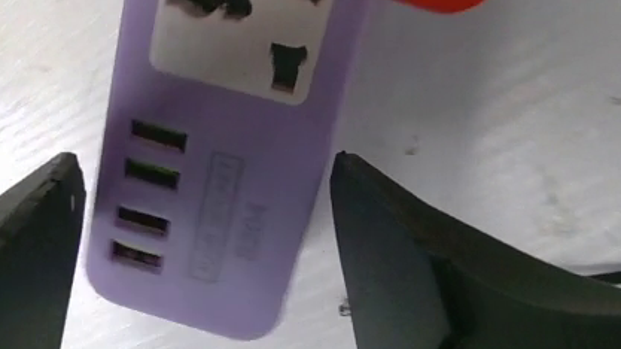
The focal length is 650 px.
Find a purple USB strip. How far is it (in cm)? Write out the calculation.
Position in the image: (194, 243)
Opposite edges: (108, 114), (327, 166)
Size in pixels = √((327 - 108)² + (166 - 114)²) = 225 px
True size ≈ 4.6 cm
Distance from the camera = focal length × true size / size in pixels = 650 × 4.6 / 225 = 13.3 cm
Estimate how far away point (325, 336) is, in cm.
18.4
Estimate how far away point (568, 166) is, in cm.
15.3
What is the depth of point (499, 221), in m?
0.161
